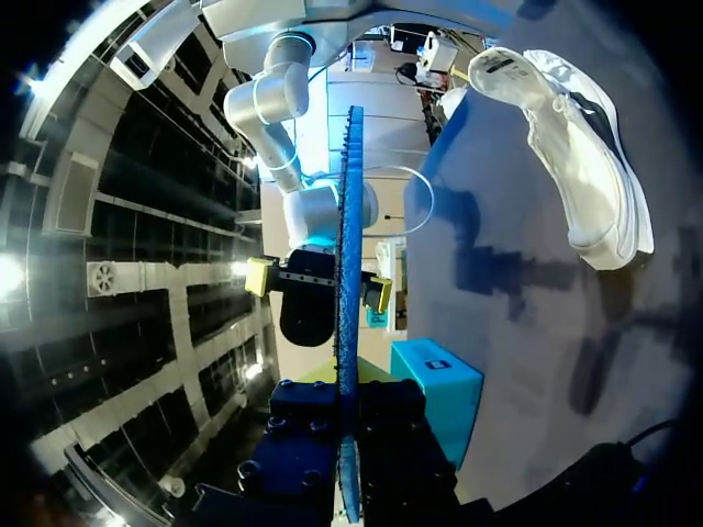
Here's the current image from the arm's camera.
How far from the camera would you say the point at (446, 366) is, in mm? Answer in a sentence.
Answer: Seen from the camera, the point at (446, 366) lies at a depth of 481 millimeters.
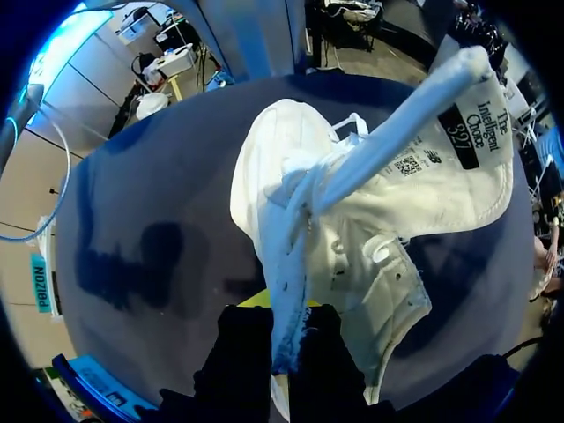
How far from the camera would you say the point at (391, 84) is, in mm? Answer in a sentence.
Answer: Seen from the camera, the point at (391, 84) lies at a depth of 216 millimeters.
